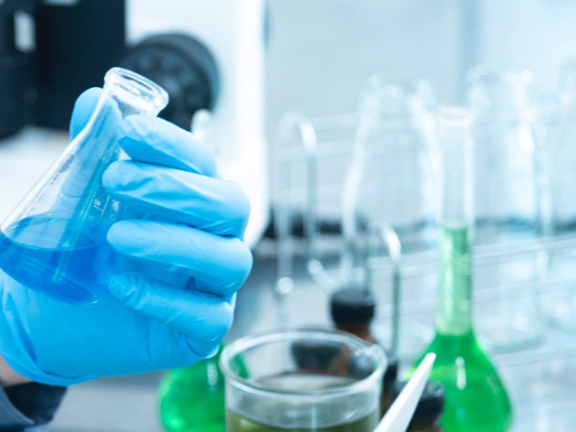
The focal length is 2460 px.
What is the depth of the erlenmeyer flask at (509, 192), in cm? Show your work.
Edges: (500, 68), (511, 350)
Physical size ≈ 13.9 cm
Size in the image = √((511 − 500)² + (350 − 68)²) = 282 px
Distance = focal length × physical size / size in the image = 2460 × 13.9 / 282 = 121.3 cm
